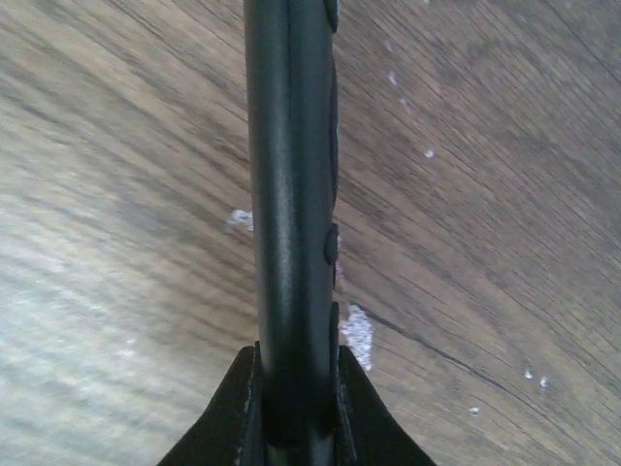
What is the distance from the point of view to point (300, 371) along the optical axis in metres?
0.063

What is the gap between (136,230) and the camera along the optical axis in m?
0.102

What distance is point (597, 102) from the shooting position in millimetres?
128

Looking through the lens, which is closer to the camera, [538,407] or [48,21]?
[48,21]

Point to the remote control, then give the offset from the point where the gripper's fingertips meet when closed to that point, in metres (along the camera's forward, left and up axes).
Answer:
(292,175), offset (-0.039, 0.004, 0.043)

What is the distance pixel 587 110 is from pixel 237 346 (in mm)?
140

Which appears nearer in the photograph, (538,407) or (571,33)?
(571,33)

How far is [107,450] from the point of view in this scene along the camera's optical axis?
0.366 ft

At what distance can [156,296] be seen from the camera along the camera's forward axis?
0.349ft

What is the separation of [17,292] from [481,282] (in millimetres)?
140

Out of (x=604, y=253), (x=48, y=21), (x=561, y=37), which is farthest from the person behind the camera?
(x=604, y=253)

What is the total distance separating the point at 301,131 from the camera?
0.055 meters

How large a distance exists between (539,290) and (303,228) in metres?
0.119

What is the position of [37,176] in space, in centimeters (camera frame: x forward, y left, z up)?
(9.4, 6.8, 1.4)

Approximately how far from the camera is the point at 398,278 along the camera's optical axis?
12.3 centimetres

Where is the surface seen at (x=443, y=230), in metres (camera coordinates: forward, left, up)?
(0.124, -0.044, 0.001)

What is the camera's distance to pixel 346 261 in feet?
0.387

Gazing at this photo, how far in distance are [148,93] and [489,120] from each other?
0.102 m
